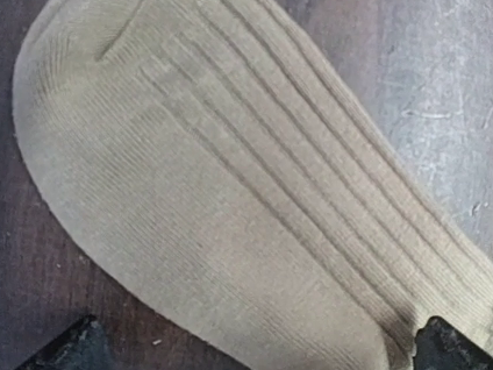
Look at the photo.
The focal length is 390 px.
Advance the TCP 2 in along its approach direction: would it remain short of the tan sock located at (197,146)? No.
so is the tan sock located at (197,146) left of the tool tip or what Yes.
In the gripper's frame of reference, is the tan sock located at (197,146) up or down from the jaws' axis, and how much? Up 1.8 in.
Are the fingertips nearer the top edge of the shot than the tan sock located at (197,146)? No.
